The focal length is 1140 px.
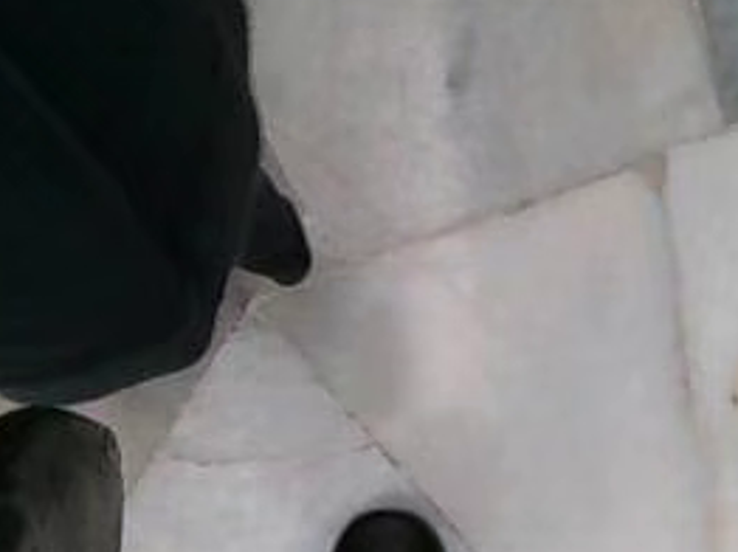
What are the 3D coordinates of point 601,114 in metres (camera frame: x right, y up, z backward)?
(0.125, 0.087, -0.625)

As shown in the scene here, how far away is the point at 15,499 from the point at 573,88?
58.0cm

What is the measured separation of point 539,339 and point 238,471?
182mm

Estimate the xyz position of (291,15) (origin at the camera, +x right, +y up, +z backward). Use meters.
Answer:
(-0.045, 0.146, -0.644)

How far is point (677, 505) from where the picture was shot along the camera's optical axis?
60.9cm

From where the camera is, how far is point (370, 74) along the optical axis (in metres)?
0.638

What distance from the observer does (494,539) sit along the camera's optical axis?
615 mm

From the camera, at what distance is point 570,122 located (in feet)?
2.056

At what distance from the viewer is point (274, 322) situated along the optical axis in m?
0.630

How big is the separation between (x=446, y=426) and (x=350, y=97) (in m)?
0.190

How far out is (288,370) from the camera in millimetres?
628

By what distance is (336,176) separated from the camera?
63.4 centimetres

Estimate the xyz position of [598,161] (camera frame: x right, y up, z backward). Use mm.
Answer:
(123, 61, -624)

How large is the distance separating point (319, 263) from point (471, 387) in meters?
0.108

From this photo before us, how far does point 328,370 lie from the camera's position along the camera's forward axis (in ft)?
2.055

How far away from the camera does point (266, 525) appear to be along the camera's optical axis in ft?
2.050

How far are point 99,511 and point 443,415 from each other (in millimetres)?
532
